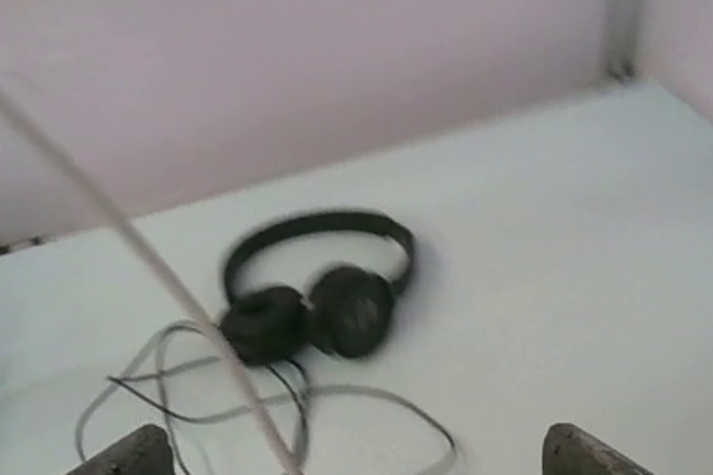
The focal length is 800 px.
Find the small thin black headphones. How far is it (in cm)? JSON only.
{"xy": [277, 320], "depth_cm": 57.3}
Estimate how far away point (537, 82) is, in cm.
88.7
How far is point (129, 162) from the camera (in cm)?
79.7
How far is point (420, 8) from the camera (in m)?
0.784
